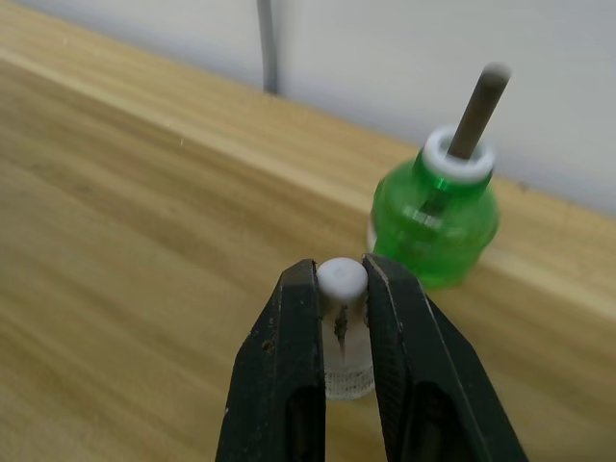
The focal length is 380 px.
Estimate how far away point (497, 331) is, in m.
0.150
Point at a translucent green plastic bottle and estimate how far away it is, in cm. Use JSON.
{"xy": [435, 211], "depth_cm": 12.8}
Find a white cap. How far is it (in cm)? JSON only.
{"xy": [458, 170], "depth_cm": 11.8}
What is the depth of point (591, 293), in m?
0.164
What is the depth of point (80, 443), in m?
0.124
